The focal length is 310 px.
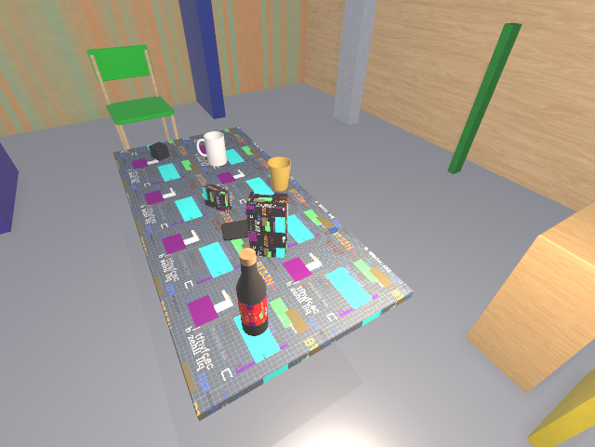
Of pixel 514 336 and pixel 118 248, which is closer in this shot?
pixel 514 336

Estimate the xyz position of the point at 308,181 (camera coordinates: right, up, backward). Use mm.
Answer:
(88, 350, -2576)

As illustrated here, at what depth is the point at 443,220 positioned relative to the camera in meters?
2.233

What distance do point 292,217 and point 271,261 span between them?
0.200 metres

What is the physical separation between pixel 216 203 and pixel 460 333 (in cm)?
135.2

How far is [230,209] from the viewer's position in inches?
40.44

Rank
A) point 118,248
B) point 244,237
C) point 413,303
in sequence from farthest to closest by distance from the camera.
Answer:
point 118,248 → point 413,303 → point 244,237

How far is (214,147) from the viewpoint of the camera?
1.189m

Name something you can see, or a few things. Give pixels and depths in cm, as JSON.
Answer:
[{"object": "bottle", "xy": [251, 295], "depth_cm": 60.0}, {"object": "box", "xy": [268, 223], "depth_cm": 79.4}, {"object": "cup", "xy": [279, 174], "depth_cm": 106.5}, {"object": "mug", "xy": [214, 148], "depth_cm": 119.2}]

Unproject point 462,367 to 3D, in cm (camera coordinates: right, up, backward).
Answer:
(75.4, -65.7, -142.4)

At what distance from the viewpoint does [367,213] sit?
89.24 inches

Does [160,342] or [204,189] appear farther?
[160,342]

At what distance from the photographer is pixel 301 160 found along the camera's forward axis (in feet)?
9.293

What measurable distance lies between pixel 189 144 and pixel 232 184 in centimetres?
39.1

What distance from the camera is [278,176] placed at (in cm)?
107.1

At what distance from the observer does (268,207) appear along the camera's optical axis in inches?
29.98

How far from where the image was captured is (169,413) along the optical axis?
1251 millimetres

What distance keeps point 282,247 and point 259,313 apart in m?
0.238
